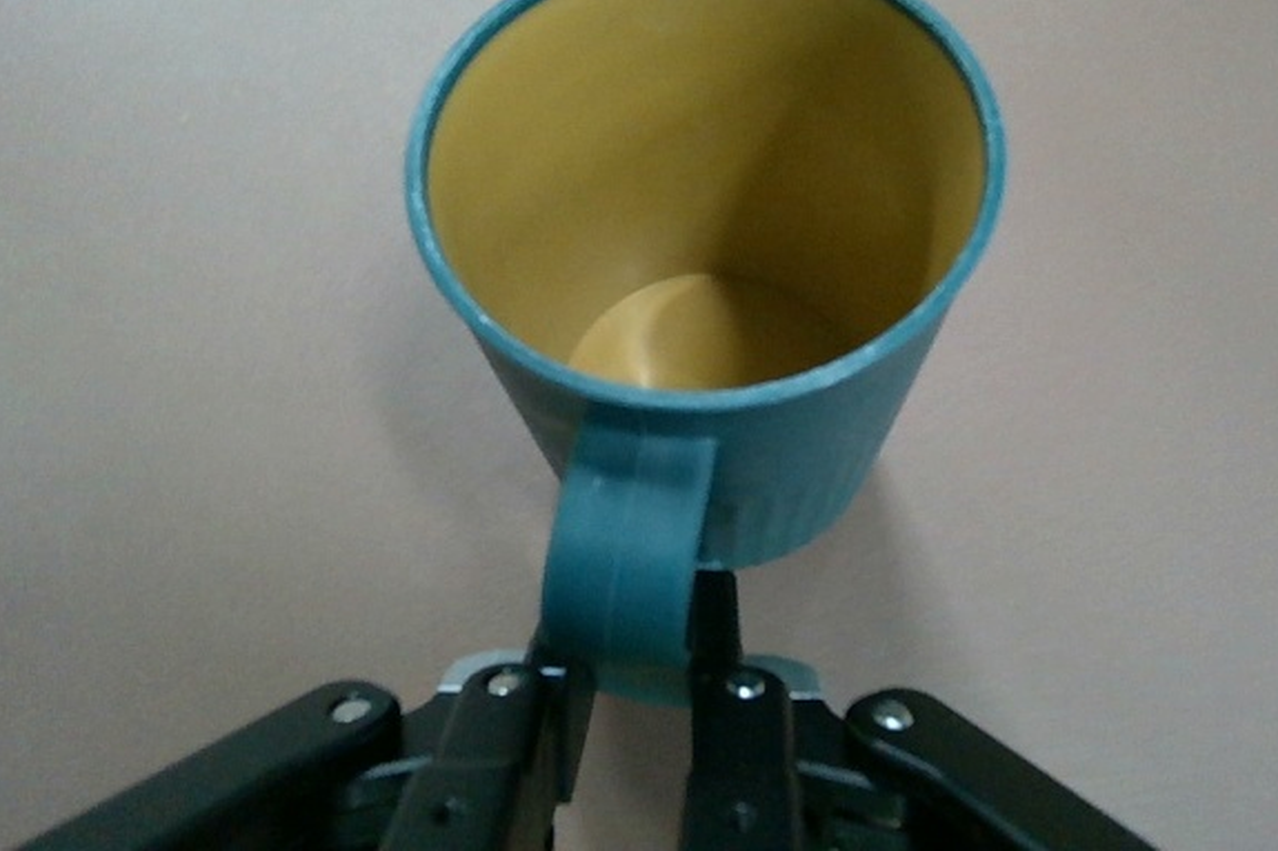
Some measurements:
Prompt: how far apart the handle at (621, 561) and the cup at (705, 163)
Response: 9cm

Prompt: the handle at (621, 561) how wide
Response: 2cm

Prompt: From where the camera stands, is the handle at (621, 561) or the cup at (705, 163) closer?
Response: The handle

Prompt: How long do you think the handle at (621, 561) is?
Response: 3cm

